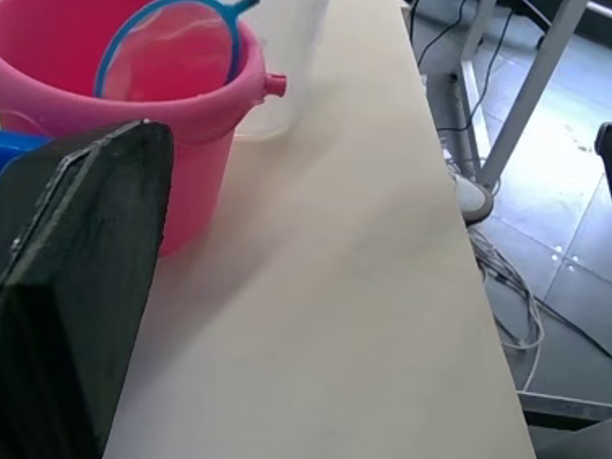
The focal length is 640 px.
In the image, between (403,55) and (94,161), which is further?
(403,55)

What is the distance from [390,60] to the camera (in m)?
0.51

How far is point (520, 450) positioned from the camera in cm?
25.7

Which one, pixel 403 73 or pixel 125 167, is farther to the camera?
pixel 403 73

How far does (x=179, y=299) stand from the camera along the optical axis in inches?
11.16

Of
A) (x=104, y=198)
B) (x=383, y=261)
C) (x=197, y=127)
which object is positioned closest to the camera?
(x=104, y=198)

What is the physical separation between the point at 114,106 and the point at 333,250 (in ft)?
0.48

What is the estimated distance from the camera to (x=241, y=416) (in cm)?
24.7

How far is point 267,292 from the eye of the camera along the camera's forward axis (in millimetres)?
296

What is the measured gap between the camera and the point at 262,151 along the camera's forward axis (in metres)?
0.38

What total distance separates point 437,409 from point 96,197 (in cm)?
22.4

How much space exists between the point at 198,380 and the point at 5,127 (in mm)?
117

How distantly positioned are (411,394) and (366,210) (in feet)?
0.39

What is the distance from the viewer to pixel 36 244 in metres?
0.06

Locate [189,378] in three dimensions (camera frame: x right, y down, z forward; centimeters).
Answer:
(-4.5, 5.7, 25.5)

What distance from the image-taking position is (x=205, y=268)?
0.30 meters

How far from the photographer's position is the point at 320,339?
0.926 ft

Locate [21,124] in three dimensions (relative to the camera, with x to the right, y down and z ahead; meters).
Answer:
(-0.096, -0.036, 0.219)

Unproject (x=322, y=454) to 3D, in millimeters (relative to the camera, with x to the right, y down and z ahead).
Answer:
(6, 82, 242)

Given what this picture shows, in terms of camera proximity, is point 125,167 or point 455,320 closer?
point 125,167

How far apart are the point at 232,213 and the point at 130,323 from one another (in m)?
0.25

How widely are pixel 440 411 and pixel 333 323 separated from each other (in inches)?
2.33

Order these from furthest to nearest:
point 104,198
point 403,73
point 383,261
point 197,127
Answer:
point 403,73 → point 383,261 → point 197,127 → point 104,198
